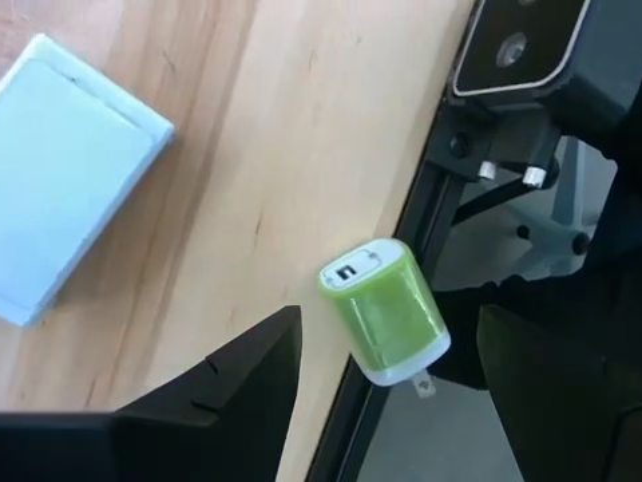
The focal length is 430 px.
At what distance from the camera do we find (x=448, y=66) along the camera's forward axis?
0.455ft

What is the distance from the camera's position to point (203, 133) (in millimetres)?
124

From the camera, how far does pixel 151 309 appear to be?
12.9 cm

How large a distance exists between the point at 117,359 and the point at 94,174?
5.6cm

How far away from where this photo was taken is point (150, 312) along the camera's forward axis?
12.9cm

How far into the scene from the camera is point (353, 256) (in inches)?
5.32

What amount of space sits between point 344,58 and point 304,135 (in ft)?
0.086

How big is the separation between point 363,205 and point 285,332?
0.063 meters

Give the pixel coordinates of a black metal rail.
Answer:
[380, 394]

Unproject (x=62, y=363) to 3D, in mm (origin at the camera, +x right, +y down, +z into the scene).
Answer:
(-72, 34, 126)

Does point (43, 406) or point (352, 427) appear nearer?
point (43, 406)

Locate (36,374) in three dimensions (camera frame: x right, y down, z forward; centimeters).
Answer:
(-7.8, 3.7, 12.4)

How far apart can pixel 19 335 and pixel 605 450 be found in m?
0.137

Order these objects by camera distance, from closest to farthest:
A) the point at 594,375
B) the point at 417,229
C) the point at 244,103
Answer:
the point at 594,375 < the point at 244,103 < the point at 417,229

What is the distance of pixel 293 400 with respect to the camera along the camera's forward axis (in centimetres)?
9.5

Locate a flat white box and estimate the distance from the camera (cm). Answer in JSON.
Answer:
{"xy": [36, 174], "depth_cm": 10.2}

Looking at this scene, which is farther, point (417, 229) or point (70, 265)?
point (417, 229)

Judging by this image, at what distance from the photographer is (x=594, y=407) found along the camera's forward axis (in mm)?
61

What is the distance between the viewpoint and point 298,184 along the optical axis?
0.437 feet

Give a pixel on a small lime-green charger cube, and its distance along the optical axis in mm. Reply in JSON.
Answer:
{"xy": [383, 311], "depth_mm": 121}
